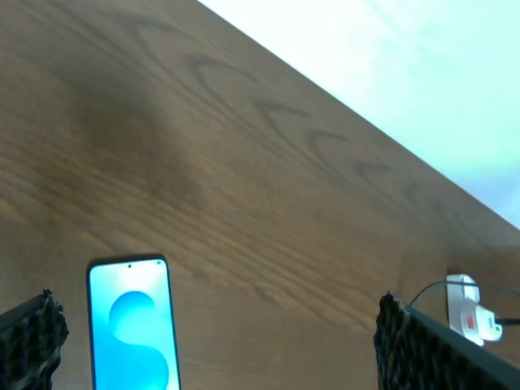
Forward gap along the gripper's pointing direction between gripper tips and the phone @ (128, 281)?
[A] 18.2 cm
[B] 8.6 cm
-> A
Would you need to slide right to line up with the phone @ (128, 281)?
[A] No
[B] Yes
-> A
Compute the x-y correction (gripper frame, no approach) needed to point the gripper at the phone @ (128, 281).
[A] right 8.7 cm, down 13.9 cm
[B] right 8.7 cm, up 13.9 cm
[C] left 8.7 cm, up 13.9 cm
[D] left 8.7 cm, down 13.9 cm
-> D
